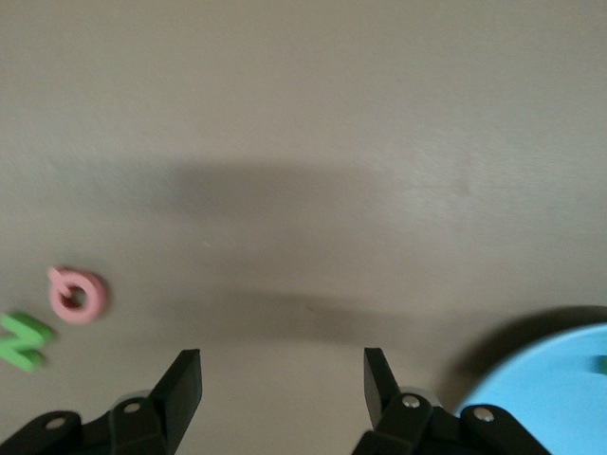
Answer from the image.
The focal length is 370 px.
- To line the hand up with the blue plate at (554, 392), how far left or right, and how far up or down (meters)?
- Go 0.154m to the right and 0.039m down.
- How far must the end effector move forward until its tips are level with the blue plate at (554, 392) (meters)?
- 0.039m from the fingertips.
